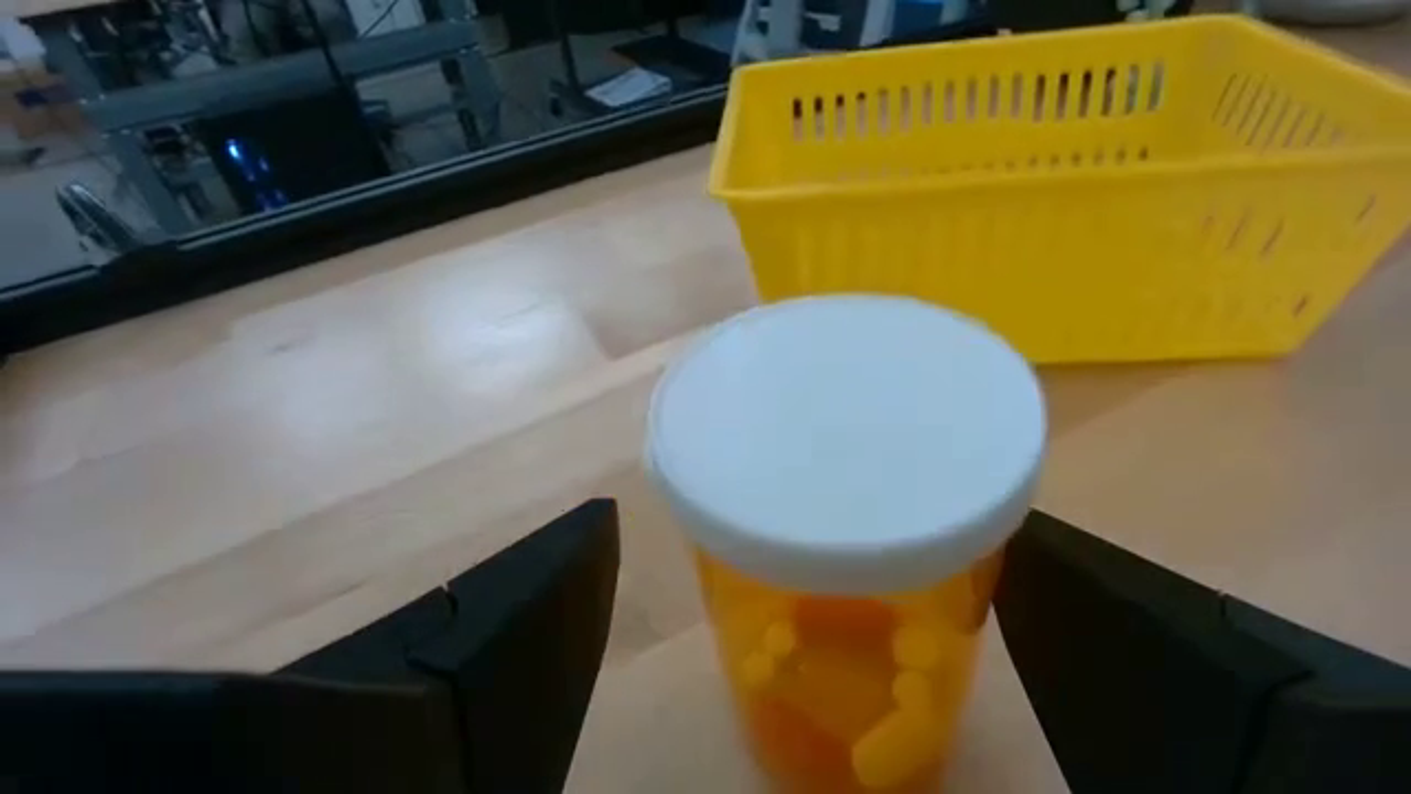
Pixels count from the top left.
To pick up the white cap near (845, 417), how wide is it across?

That'd be about 4.0 centimetres.

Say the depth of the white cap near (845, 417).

Around 7.5 centimetres.

